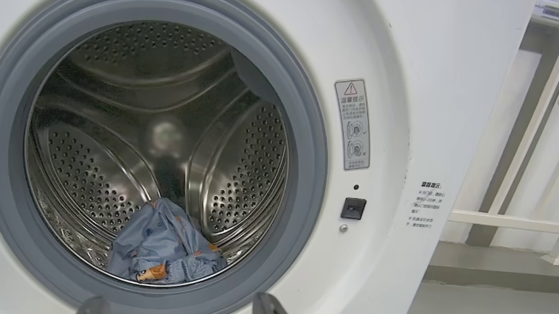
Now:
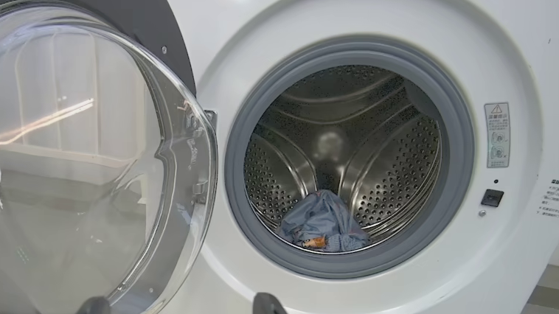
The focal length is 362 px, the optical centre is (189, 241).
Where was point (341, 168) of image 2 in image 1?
[183, 165]
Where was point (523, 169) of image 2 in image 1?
[388, 170]
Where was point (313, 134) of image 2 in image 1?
[145, 125]
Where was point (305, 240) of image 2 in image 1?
[141, 271]
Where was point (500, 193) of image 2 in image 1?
[362, 202]
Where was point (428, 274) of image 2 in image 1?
[289, 307]
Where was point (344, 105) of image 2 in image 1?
[176, 87]
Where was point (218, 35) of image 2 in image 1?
out of view
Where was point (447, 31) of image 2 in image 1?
out of view
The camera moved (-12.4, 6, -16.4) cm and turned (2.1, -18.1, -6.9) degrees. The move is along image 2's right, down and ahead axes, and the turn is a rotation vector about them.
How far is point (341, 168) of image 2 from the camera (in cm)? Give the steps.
Match in image 1: (183, 165)
Lens distortion: small
Without the rotation = (183, 165) rotated by (-2.1, 18.1, 6.9) degrees = (309, 182)
Shift in x = 309 - 341 = -32 px
Pixels from centre = 309 - 189 = 120 px
Depth = (focal length * move right - pixels from centre * move ahead) / shift = (362 * (-12.4) - 120 * (-16.4)) / (-32) = (-4488.8 - (-1968)) / (-32) = -2520.8 / (-32) = 78.8 cm
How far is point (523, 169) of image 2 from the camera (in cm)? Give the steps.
Match in image 1: (388, 170)
Lens distortion: too large to triangulate
Depth by eye ~ 42.3 cm
